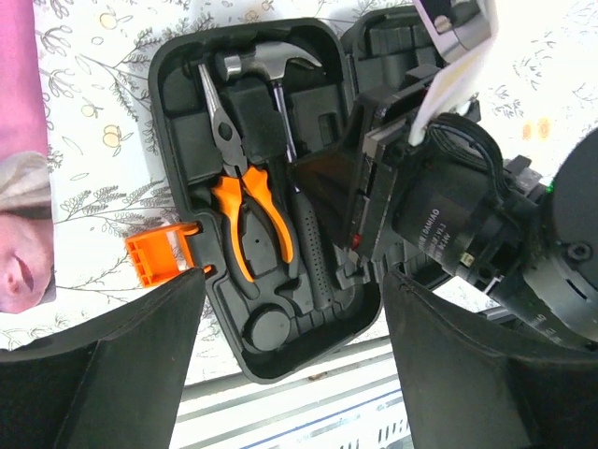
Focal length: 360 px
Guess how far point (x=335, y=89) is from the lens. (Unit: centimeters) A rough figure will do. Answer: 27 cm.
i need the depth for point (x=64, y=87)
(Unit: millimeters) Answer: 210 mm.
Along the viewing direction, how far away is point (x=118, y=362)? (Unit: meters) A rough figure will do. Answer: 0.08 m.
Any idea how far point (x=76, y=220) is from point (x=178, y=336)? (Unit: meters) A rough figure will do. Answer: 0.15 m.
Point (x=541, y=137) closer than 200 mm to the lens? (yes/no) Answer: No.
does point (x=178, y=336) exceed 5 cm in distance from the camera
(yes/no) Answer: Yes.
